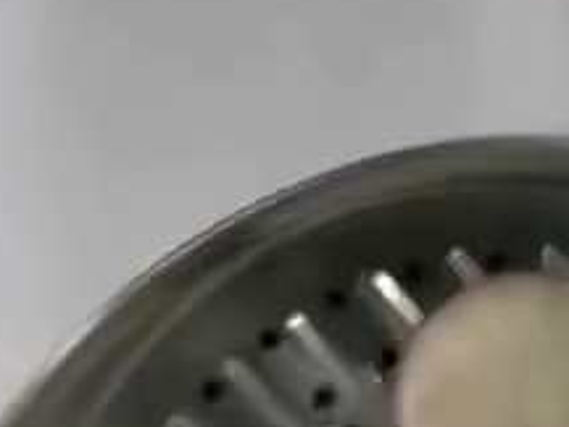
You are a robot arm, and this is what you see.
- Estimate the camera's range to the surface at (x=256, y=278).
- The surface at (x=256, y=278) has a depth from the camera of 266 millimeters.
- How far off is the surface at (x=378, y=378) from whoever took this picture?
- From the look of it, the surface at (x=378, y=378) is 271 millimeters from the camera.
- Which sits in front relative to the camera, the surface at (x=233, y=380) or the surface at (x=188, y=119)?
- Of the surface at (x=188, y=119) and the surface at (x=233, y=380), the one nearer the lens is the surface at (x=233, y=380).
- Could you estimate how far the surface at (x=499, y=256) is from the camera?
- The distance from the camera to the surface at (x=499, y=256) is 272 millimeters.
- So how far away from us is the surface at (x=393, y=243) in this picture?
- From the lens, the surface at (x=393, y=243) is about 272 millimeters away.
